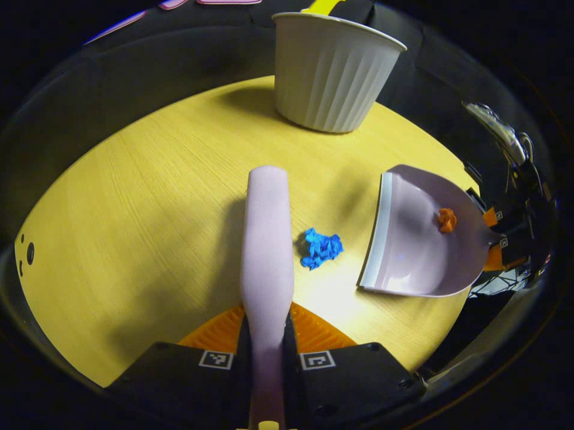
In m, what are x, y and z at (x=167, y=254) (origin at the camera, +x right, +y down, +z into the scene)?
(-0.131, 0.049, 0.177)

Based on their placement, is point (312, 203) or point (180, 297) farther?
point (312, 203)

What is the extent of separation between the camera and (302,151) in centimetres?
27.4

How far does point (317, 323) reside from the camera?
102 mm

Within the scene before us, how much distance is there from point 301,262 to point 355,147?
0.241 m

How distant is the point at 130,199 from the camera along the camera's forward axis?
0.651 ft

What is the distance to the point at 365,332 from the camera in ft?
0.540

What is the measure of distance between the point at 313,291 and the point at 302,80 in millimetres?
325

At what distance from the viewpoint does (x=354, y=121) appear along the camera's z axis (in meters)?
0.288

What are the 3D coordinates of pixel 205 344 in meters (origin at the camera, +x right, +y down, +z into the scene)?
(-0.041, 0.078, 0.071)

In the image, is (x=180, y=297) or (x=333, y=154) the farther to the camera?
(x=333, y=154)

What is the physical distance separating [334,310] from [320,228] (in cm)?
10.6

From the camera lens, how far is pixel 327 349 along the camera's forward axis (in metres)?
0.074

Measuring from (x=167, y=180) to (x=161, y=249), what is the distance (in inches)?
4.34

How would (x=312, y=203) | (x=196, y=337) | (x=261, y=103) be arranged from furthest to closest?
(x=261, y=103)
(x=312, y=203)
(x=196, y=337)

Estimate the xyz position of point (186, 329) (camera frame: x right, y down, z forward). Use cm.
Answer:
(-9.9, 13.4, 14.2)

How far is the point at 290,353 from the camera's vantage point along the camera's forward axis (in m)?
0.072

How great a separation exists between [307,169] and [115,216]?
11.15 inches

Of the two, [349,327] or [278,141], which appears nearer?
[349,327]

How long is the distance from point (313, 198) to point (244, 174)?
3.73 inches

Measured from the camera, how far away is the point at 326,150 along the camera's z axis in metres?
0.284

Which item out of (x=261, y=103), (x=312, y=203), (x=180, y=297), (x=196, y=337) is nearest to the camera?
(x=196, y=337)

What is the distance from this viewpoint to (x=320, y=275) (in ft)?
0.629
